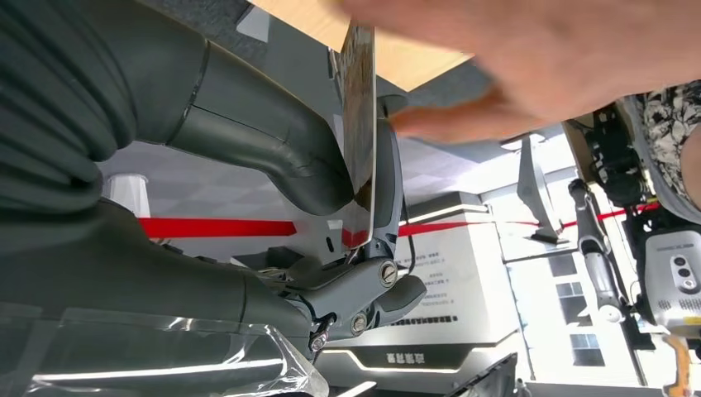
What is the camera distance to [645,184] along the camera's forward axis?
143.6 centimetres

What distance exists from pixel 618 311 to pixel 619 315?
0.057 ft

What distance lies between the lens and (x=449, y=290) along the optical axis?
5.319 metres

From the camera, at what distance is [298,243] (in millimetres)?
1119

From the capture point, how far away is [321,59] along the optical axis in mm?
1292

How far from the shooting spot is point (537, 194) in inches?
121.82

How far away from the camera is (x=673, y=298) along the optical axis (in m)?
1.308

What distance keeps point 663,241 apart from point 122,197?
3138mm

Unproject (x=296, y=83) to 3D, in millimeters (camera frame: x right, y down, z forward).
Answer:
(-181, -402, 1208)

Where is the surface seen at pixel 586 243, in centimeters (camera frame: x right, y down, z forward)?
(105.9, 18.5, 158.0)

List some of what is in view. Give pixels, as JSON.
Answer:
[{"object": "thin card", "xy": [361, 124]}]

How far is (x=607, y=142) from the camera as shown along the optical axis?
155.5cm

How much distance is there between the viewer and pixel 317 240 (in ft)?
3.554
